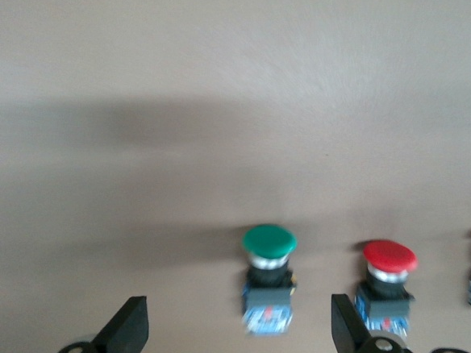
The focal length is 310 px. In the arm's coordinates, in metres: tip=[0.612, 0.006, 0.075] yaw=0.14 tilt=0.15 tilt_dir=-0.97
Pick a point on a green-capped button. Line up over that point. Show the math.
Green-capped button: at (268, 276)
Spot straight below the gripper: (237, 239)
Gap right in the picture ≈ 0.022 m
Gap up in the picture ≈ -0.018 m
Picture right, in the arm's axes = (cos(yaw), sin(yaw)) = (cos(0.14), sin(0.14)) = (0.990, 0.140)
Picture up, in the arm's axes = (-sin(yaw), cos(yaw)) = (-0.140, 0.990)
Move = gap right × picture right + gap up × picture up = 0.022 × (0.990, 0.140) + (-0.018) × (-0.140, 0.990) = (0.024, -0.015) m
New position = tip + move = (0.612, 0.006) + (0.024, -0.015) = (0.636, -0.009) m
Distance to move = √(0.024² + (-0.015)²) = 0.028 m
Lined up before the move (within 0.02 m)? 0.028 ≥ 0.02, so no
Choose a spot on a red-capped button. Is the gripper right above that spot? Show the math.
Red-capped button: at (389, 270)
Spot straight below the gripper: (237, 239)
Gap right in the picture ≈ 0.108 m
Gap up in the picture ≈ -0.017 m
Picture right, in the arm's axes = (cos(yaw), sin(yaw)) = (cos(0.14), sin(0.14)) = (0.990, 0.140)
Picture up, in the arm's axes = (-sin(yaw), cos(yaw)) = (-0.140, 0.990)
Move = gap right × picture right + gap up × picture up = 0.108 × (0.990, 0.140) + (-0.017) × (-0.140, 0.990) = (0.109, -0.002) m
New position = tip + move = (0.612, 0.006) + (0.109, -0.002) = (0.721, 0.004) m
Distance to move = √(0.109² + (-0.002)²) = 0.109 m
Lined up (within 0.02 m)? 0.109 ≥ 0.02, so no
